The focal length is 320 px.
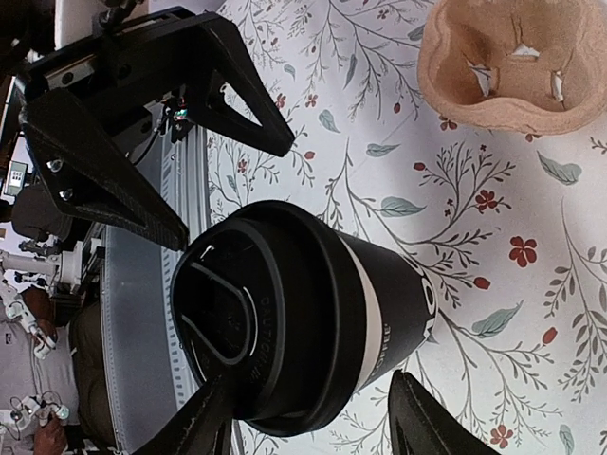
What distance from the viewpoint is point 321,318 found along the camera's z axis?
3.37 inches

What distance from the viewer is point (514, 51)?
15.5 centimetres

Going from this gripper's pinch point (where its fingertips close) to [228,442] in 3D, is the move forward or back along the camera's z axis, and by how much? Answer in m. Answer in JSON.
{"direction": "back", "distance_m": 0.023}

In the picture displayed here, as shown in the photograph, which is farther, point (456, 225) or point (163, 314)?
point (163, 314)

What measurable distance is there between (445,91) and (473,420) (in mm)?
182

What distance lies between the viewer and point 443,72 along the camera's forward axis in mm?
152

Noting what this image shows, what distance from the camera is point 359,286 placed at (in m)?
0.092

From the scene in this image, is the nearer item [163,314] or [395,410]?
[395,410]

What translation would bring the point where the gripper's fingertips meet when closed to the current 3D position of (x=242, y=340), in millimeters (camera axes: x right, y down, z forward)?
(-21, -15, 4)

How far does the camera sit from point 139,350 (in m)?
0.467

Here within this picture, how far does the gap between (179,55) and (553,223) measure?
0.705ft

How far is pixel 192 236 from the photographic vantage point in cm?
38.0

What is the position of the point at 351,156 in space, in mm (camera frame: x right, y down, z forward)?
(35, -51, 236)

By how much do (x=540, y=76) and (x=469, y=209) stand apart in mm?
95

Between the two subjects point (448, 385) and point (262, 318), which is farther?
point (448, 385)

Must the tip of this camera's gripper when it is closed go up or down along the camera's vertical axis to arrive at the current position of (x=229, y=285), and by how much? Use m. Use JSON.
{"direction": "up", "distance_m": 0.033}

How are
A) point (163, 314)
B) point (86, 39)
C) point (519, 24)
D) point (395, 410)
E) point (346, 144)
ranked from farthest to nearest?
point (163, 314) → point (346, 144) → point (519, 24) → point (86, 39) → point (395, 410)

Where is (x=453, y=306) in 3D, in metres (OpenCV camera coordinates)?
(0.085, 0.046, 0.167)

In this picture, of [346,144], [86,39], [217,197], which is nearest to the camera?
[86,39]

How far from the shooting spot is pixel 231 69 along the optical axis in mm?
146

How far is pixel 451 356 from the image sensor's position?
0.531 ft

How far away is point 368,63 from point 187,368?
0.378 meters

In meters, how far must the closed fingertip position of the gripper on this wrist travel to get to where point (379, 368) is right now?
0.029

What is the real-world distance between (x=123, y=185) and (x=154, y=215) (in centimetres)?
1.6

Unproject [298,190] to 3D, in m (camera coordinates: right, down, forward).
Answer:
(-0.005, -0.029, 0.268)

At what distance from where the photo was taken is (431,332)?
17.4 cm

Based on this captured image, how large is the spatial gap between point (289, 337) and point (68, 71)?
0.448 feet
